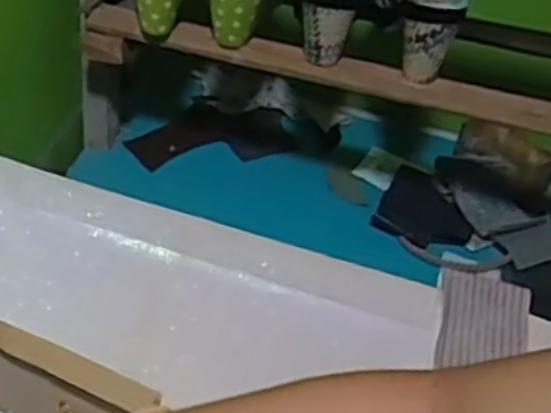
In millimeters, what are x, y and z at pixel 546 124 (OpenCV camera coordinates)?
(267, -83, 839)

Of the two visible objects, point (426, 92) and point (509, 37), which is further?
point (509, 37)

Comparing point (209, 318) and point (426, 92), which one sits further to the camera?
point (426, 92)

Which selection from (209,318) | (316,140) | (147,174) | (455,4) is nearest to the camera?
(209,318)

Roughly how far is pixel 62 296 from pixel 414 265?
0.475m

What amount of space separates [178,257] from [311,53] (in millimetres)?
258

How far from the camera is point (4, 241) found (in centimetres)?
73.6

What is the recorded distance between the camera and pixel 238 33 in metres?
0.841

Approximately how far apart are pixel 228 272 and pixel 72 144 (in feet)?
1.502

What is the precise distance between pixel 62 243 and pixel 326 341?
0.874ft

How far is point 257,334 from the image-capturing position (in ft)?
2.359

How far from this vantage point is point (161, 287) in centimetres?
72.5

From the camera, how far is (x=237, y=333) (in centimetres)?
71.7

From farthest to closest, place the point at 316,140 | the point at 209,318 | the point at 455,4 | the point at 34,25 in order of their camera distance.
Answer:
1. the point at 316,140
2. the point at 34,25
3. the point at 455,4
4. the point at 209,318

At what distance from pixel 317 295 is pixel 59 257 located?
247mm

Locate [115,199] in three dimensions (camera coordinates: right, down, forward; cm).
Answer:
(-16.4, -0.7, 79.2)

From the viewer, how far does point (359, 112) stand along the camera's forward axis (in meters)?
1.232

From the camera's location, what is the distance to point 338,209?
106.0 centimetres

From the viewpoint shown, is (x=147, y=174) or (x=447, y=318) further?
(x=147, y=174)

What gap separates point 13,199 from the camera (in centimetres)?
77.8

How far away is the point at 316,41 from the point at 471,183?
0.361 metres

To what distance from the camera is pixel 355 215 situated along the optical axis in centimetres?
105.1

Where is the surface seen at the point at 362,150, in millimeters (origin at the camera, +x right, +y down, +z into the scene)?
(123, -82, 1173)
